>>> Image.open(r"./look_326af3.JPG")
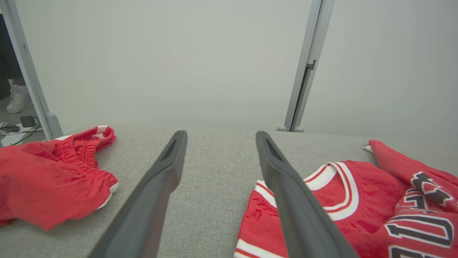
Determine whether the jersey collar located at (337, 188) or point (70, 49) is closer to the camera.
jersey collar located at (337, 188)
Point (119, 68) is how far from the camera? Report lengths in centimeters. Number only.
63.1
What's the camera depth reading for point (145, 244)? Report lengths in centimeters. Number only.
5.6
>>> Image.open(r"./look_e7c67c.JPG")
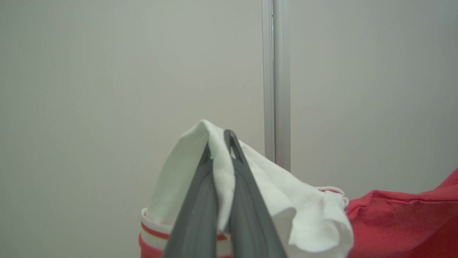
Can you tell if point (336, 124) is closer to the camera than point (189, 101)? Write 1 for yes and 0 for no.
0
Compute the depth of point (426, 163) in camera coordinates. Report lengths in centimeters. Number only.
57.1
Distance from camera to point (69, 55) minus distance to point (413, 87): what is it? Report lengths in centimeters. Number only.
-22.5
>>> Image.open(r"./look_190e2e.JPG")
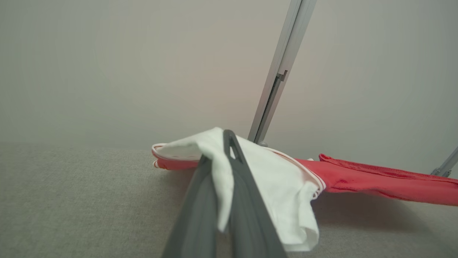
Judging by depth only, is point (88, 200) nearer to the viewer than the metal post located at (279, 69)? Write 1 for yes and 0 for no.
1
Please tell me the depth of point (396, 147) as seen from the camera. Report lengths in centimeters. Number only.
76.6
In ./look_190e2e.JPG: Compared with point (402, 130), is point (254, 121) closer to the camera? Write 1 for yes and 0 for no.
1
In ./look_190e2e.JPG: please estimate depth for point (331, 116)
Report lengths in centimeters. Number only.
64.6
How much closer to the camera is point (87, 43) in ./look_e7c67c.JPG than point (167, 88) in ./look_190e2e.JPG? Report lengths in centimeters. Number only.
20.6
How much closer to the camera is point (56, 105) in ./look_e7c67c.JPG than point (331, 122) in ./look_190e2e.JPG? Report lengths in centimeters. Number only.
35.6
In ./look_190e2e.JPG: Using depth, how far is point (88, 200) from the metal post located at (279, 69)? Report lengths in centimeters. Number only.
53.4
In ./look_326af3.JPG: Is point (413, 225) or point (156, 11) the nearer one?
point (413, 225)
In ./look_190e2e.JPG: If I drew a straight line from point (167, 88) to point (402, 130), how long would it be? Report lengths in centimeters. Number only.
91.9
